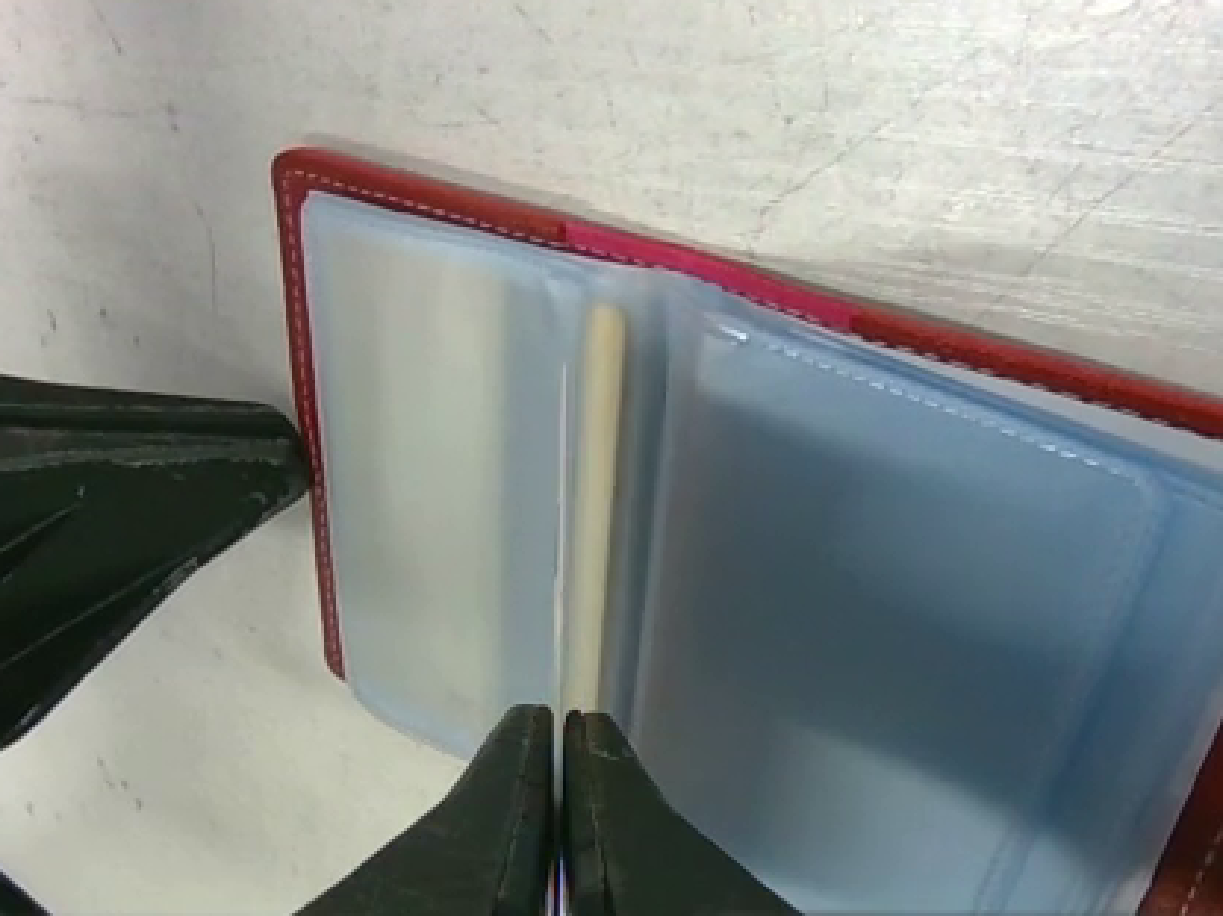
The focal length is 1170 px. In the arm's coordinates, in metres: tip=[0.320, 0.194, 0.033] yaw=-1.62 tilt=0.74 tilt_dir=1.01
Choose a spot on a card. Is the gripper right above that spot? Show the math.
Card: pixel (593, 460)
Going straight down, the gripper lands at: (702, 624)
Error right in the image ~ -0.018 m
Error up in the image ~ 0.022 m
Image right, in the arm's axes = (cos(yaw), sin(yaw)) = (cos(-1.62), sin(-1.62)) = (-0.049, -0.999)
Image up, in the arm's axes = (-sin(yaw), cos(yaw)) = (0.999, -0.049)
Move = error right * image right + error up * image up = -0.018 * (-0.049, -0.999) + 0.022 * (0.999, -0.049) = (0.023, 0.017) m
Target = tip + move = (0.320, 0.194) + (0.023, 0.017) = (0.343, 0.211) m
Distance to move = sqrt(0.023**2 + 0.017**2) = 0.029 m
Lined up (within 0.02 m)? 0.029 >= 0.02, so no
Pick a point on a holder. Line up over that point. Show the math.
Holder: pixel (941, 625)
Going straight down, the gripper lands at: (702, 624)
Error right in the image ~ 0.034 m
Error up in the image ~ 0.013 m
Image right, in the arm's axes = (cos(yaw), sin(yaw)) = (cos(-1.62), sin(-1.62)) = (-0.049, -0.999)
Image up, in the arm's axes = (-sin(yaw), cos(yaw)) = (0.999, -0.049)
Move = error right * image right + error up * image up = 0.034 * (-0.049, -0.999) + 0.013 * (0.999, -0.049) = (0.011, -0.035) m
Target = tip + move = (0.320, 0.194) + (0.011, -0.035) = (0.331, 0.159) m
Distance to move = sqrt(0.011**2 + (-0.035)**2) = 0.037 m
Lined up already (within 0.02 m)? 0.037 >= 0.02, so no
